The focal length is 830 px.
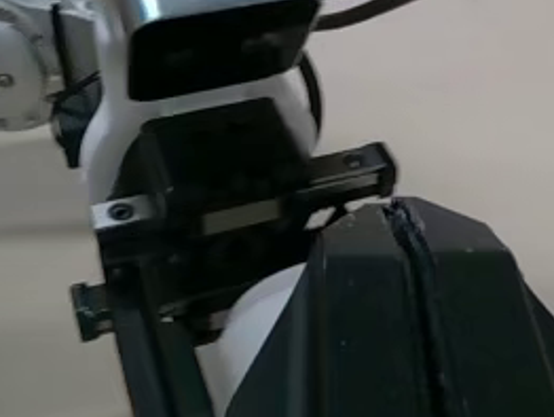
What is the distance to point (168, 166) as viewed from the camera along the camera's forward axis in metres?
0.195

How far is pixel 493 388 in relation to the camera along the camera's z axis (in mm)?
64

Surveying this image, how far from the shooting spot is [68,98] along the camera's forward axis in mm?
252

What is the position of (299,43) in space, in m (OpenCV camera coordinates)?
(0.005, -0.037, 0.186)

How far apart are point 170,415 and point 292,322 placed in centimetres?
10.3

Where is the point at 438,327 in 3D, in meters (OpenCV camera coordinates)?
(0.013, 0.010, 0.068)

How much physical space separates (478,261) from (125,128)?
14.5 cm

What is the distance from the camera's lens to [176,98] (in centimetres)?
19.6

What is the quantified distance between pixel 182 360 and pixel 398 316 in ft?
0.375

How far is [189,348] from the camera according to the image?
18.1 centimetres

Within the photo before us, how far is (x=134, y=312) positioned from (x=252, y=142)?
49mm

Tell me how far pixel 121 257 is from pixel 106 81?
0.043m

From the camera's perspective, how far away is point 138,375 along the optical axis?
0.180 metres

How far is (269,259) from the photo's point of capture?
21.3 centimetres

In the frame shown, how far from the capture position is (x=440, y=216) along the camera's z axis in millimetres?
83

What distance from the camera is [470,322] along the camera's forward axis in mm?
68

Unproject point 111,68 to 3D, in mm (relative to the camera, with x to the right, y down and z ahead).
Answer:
(-38, -33, 193)
